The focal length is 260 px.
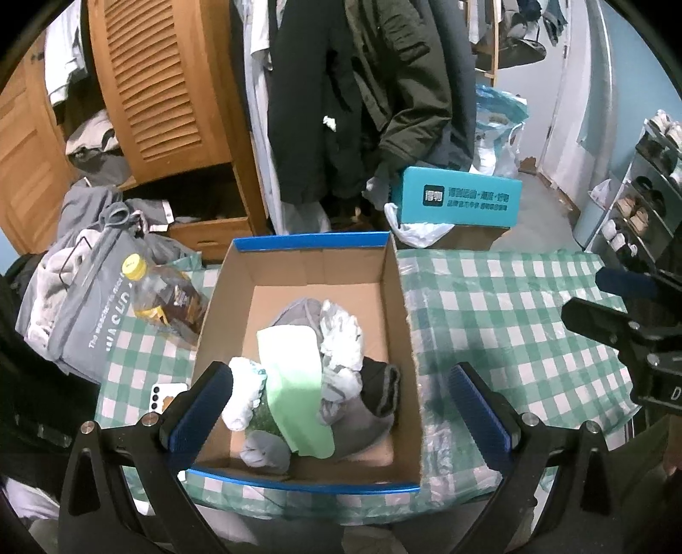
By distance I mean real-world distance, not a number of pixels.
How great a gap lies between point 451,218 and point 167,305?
60.2 centimetres

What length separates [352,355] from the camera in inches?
10.82

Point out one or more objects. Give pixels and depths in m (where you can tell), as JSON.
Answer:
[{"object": "green checked tablecloth", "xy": [503, 307], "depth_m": 0.393}, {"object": "yellow cap", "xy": [134, 267], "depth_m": 0.230}, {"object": "pale green cloth", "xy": [294, 384], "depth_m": 0.291}, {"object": "white phone", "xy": [164, 399]}, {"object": "crumpled white-grey cloth", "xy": [341, 337], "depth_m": 0.282}, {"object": "teal box", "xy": [458, 198], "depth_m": 0.550}]

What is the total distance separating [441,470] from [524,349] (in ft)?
0.794

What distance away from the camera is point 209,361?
0.268 m

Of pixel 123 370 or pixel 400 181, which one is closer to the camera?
pixel 123 370

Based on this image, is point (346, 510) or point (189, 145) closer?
point (346, 510)

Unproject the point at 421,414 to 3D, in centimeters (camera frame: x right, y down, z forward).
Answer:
(7.1, 11.0, 20.0)

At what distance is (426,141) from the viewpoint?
47.9 centimetres

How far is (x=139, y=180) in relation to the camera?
2.038 feet

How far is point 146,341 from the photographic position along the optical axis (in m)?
0.374

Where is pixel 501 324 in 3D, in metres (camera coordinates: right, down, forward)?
(0.271, 0.063, 0.374)

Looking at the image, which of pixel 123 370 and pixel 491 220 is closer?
pixel 123 370

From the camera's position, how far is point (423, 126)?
455 mm

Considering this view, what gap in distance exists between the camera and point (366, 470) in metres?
0.258

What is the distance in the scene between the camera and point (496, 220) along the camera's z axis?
1.904 feet

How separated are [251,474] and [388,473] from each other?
6.32 inches

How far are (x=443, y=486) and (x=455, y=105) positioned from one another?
0.693 metres
